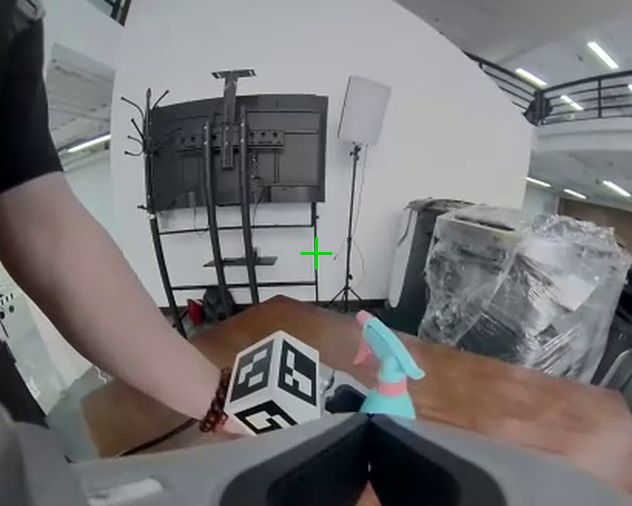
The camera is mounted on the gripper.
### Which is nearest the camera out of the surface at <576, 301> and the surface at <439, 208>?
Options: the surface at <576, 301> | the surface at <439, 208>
the surface at <576, 301>

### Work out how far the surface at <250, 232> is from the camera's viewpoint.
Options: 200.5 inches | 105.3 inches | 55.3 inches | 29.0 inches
55.3 inches

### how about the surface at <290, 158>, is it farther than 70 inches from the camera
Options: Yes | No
No

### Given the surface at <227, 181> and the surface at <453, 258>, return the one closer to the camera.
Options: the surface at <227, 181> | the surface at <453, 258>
the surface at <453, 258>

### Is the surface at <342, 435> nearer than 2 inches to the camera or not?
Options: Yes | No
No

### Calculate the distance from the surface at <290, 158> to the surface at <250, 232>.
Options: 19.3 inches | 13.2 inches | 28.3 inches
19.3 inches

